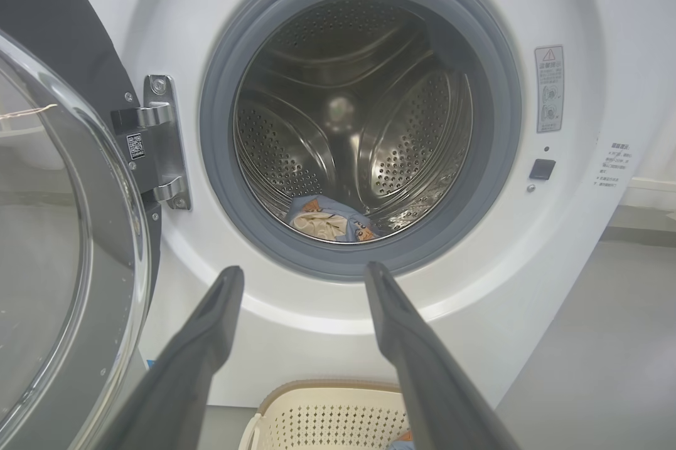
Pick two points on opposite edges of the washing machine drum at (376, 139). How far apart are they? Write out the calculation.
Actual span ≈ 33.1 cm
Edges: (202, 139), (518, 139)
Span in the image = 518 - 202 = 316 px
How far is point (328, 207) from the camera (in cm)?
54.2
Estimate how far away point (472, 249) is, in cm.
38.4
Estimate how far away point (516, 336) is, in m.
0.432
